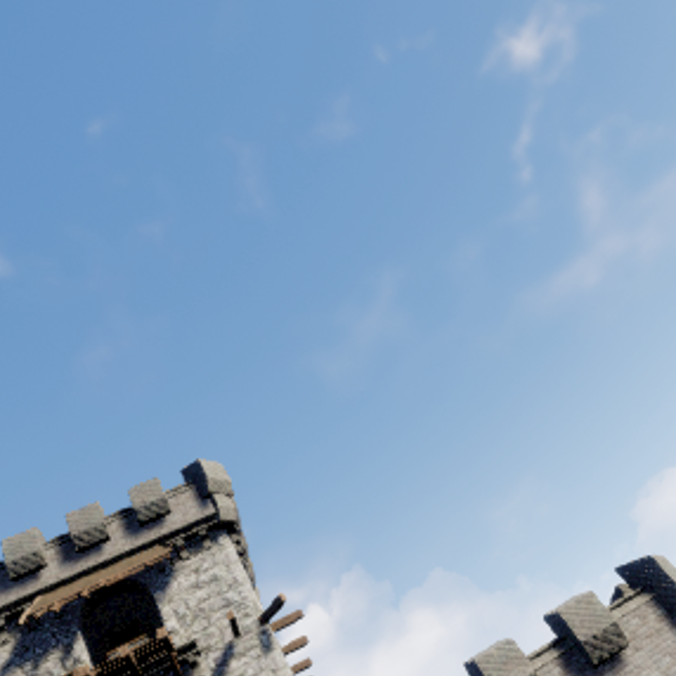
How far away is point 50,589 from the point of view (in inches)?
1208

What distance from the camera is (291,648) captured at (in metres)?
31.8

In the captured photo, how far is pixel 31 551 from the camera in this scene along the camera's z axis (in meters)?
31.3

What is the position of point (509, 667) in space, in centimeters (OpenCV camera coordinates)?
(495, 960, 2106)

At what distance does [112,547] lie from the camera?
31803mm

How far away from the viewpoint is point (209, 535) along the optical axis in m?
32.4

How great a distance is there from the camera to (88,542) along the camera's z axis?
31.7m

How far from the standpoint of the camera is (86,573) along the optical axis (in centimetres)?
3107

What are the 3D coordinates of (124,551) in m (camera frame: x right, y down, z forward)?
(-8.49, 8.99, 31.53)

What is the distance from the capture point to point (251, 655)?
2844cm

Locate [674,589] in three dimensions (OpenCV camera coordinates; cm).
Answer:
(1046, 801, 2239)

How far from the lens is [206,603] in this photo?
30.1 metres
